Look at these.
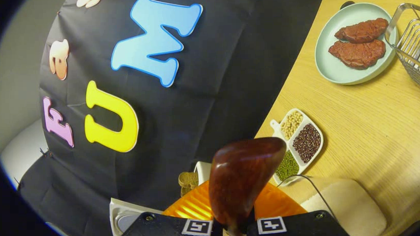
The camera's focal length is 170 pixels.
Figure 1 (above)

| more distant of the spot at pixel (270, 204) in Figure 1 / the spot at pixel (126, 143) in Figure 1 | The spot at pixel (126, 143) in Figure 1. |
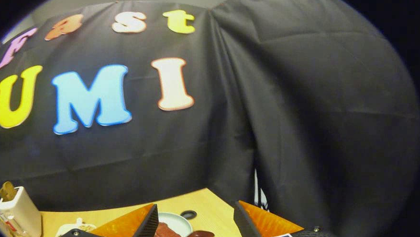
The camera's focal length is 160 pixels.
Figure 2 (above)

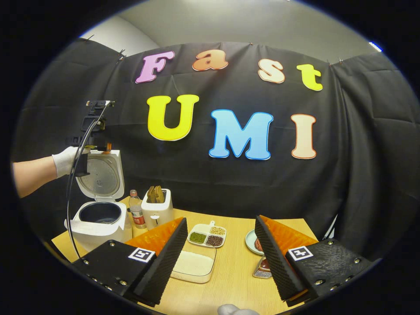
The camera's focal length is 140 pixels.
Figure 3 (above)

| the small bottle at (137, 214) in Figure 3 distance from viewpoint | 512 mm. |
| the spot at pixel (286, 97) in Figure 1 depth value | 437 mm. |
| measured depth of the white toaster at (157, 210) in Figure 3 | 496 mm. |
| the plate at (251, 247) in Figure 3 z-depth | 435 mm. |
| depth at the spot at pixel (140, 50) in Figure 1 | 521 mm. |
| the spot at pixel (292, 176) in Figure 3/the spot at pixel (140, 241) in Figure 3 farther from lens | The spot at pixel (292, 176) in Figure 3. |
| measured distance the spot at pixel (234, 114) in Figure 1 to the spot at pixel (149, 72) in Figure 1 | 355 mm. |
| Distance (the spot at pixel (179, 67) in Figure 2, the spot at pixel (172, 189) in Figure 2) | 667 mm. |
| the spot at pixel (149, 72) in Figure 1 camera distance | 549 mm. |
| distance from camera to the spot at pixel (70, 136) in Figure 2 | 414 mm. |
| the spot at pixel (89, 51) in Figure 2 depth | 489 mm. |
